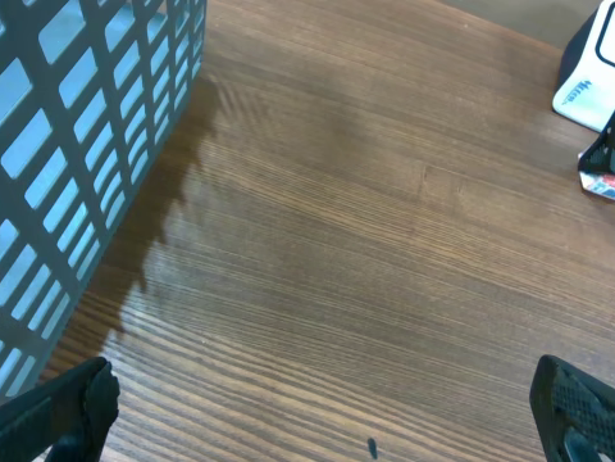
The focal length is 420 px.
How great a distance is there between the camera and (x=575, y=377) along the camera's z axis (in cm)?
7.7

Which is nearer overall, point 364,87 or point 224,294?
point 224,294

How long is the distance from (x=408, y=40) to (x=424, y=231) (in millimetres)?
260

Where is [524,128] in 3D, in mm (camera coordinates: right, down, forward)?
(244, -114, 455)

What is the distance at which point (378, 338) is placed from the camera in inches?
12.40

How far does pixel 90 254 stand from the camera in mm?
253

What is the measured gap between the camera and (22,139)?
0.483 feet

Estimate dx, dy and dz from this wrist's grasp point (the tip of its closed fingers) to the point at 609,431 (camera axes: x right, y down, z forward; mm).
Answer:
(48, 0, -28)

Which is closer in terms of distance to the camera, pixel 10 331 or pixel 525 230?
pixel 10 331

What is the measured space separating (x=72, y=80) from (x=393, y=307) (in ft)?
0.850

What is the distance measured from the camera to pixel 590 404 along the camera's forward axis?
0.072 metres

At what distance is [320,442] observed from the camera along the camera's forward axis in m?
0.275

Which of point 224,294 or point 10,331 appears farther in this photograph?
point 224,294

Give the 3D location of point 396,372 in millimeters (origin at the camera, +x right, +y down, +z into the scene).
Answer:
(66, 105, 305)

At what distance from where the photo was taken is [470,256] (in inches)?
14.32

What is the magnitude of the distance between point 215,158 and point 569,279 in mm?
339

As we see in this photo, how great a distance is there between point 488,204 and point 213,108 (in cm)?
27.8

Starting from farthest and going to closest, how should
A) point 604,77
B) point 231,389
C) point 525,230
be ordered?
1. point 604,77
2. point 525,230
3. point 231,389

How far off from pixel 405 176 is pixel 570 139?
22.6 cm

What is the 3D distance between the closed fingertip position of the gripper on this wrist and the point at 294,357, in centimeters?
21.1

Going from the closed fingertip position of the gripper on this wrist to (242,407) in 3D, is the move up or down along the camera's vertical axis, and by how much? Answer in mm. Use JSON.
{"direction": "down", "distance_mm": 83}

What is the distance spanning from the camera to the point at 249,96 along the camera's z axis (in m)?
0.405

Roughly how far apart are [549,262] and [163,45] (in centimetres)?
36.2

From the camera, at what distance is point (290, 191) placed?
36.2 centimetres

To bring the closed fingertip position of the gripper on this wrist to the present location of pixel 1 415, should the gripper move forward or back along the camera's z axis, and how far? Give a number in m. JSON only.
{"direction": "back", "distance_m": 0.026}

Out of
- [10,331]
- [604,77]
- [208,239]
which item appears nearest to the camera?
[10,331]

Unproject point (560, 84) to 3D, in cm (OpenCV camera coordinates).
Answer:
(29.8, -17.2, 47.3)
